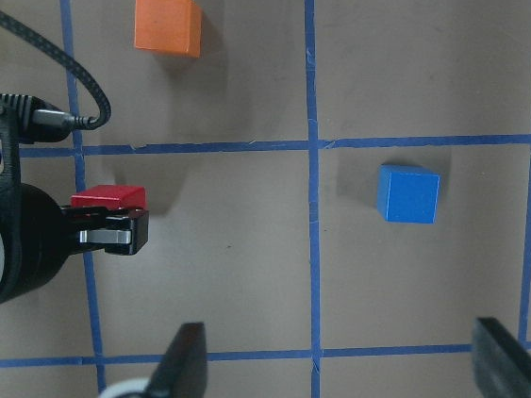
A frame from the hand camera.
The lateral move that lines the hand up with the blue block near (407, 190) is 0.088 m right.
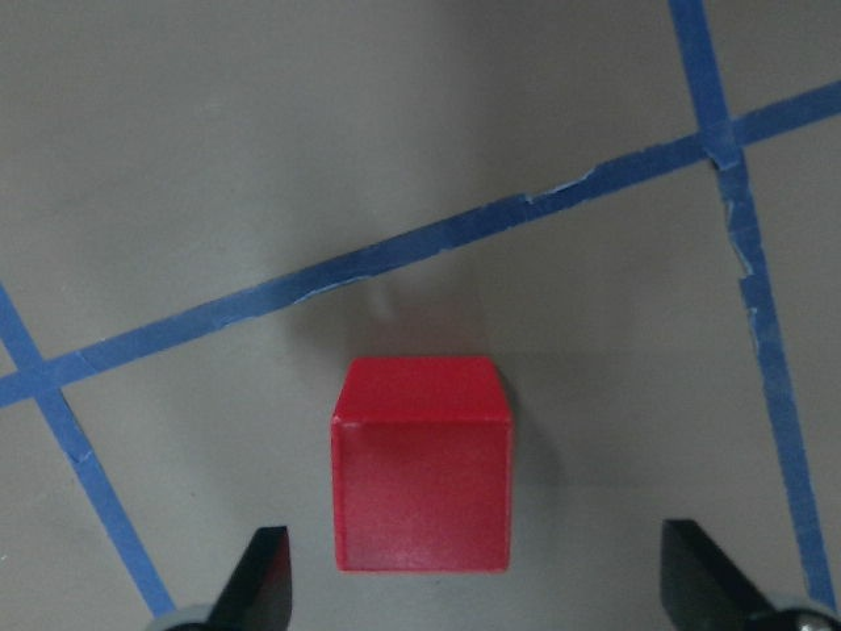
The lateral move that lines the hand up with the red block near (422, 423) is 0.013 m left.
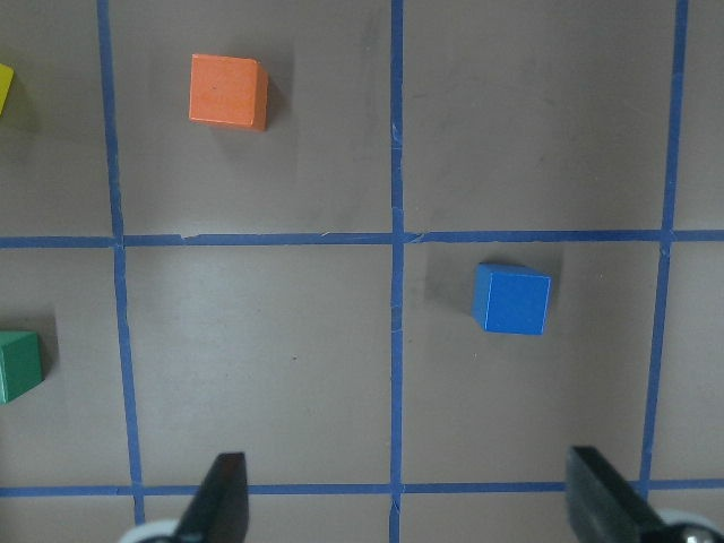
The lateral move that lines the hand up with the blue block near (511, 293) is 0.106 m right.
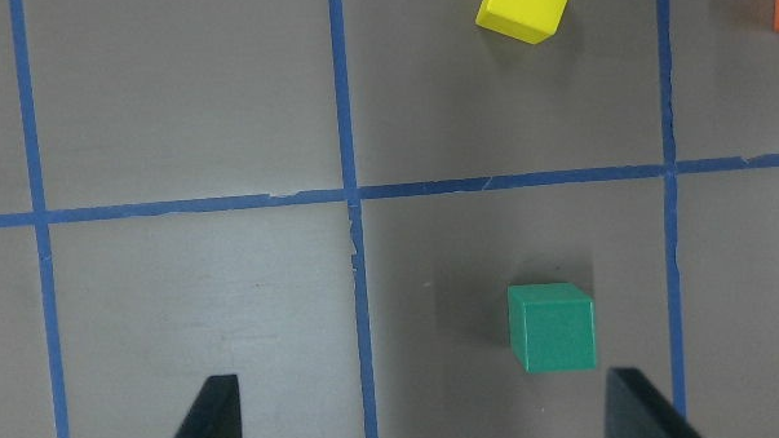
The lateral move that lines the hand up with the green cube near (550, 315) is 0.111 m right.
